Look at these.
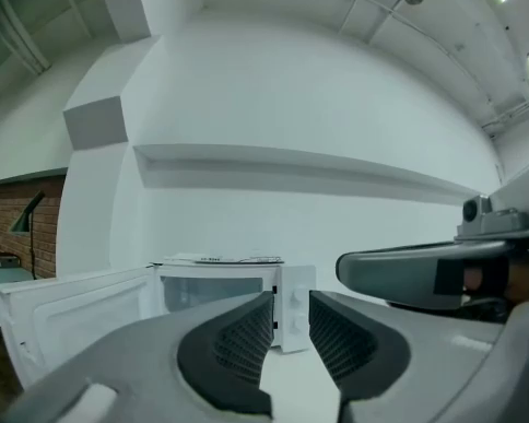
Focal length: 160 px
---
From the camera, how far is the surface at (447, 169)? around 83.4 centimeters
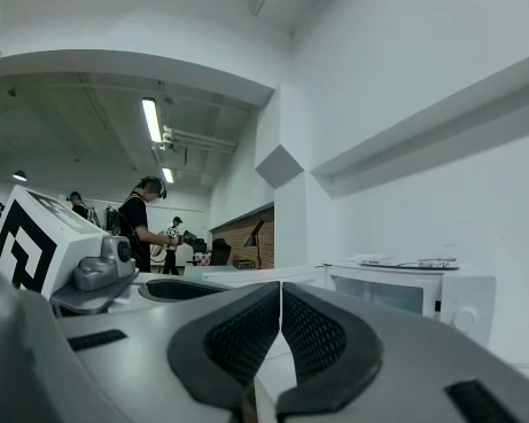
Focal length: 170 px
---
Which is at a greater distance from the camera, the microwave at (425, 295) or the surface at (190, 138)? the surface at (190, 138)
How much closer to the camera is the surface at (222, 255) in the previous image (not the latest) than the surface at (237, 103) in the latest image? 173.9 centimeters
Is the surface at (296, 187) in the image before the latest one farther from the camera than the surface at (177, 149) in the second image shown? no
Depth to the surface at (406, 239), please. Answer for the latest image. around 55.0 centimeters
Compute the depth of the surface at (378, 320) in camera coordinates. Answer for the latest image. around 5.8 centimeters
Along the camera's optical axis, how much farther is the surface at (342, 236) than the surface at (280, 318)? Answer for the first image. around 42.4 centimeters
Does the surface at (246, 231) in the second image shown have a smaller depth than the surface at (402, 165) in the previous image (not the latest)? no
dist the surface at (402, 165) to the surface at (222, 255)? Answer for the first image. around 113.2 centimeters
